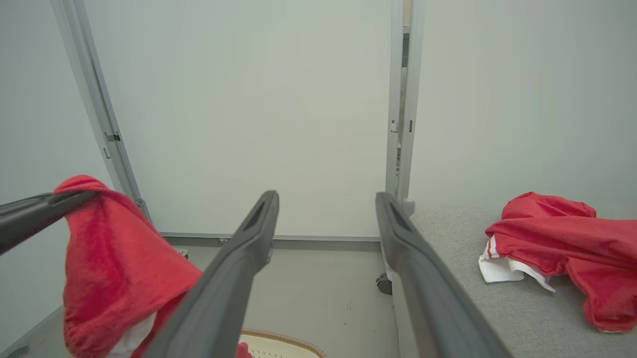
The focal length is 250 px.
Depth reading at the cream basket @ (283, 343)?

474 mm

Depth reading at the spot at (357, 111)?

754 mm

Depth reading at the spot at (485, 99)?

689 mm

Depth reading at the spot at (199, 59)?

752 mm

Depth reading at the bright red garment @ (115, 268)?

163 mm

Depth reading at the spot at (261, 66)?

741 mm

